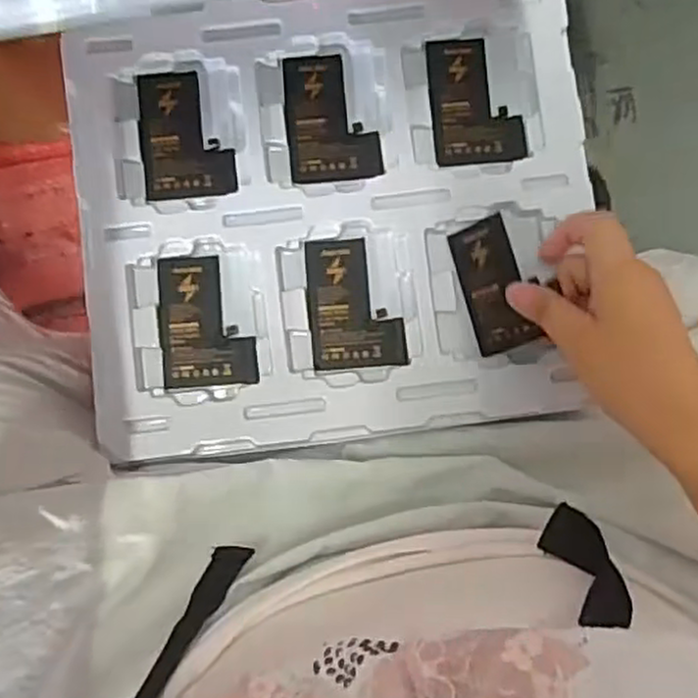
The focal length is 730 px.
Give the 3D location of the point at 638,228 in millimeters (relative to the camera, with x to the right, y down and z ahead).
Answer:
(402, -167, 1012)

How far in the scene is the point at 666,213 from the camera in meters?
1.004

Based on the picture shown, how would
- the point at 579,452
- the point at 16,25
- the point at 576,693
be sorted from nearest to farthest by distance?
the point at 576,693, the point at 16,25, the point at 579,452

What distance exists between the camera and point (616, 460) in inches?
16.47

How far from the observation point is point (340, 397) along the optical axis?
442mm

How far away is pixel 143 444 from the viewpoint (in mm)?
435

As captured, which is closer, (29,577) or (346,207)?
(29,577)

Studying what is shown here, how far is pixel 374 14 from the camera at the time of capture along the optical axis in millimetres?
465

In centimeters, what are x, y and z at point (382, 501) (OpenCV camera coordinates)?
(2.0, 9.1, 43.7)

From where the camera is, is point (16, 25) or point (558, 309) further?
point (558, 309)

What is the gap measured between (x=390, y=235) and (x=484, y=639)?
0.273 meters

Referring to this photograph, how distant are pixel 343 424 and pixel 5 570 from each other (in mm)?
198

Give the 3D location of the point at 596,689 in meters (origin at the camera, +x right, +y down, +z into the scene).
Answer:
(0.070, 0.096, 0.205)

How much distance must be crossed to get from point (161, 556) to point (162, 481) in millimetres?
39

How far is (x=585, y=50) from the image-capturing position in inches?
39.93

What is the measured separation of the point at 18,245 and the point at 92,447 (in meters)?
0.650

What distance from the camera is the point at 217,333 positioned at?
1.484 feet

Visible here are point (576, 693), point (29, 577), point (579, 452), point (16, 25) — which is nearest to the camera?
point (576, 693)

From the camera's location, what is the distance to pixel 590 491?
16.44 inches

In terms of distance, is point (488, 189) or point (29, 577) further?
point (488, 189)

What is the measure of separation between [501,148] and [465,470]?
0.203m

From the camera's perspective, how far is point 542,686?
0.692ft

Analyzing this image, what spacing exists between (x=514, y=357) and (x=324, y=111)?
0.196 meters
